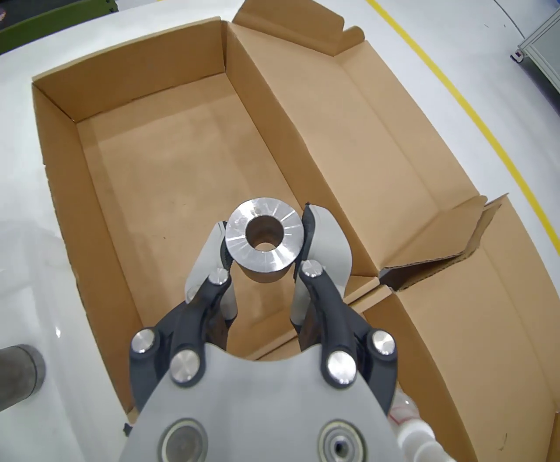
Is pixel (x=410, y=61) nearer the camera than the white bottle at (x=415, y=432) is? no
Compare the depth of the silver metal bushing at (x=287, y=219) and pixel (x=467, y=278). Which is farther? I think pixel (x=467, y=278).
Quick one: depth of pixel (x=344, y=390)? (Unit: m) About 0.053 m.
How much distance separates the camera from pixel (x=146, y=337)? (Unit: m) That's 0.069 m.
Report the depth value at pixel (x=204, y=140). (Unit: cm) 25.5 cm from the camera.
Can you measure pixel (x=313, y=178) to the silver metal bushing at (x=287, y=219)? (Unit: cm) Roughly 10.5 cm in a straight line.
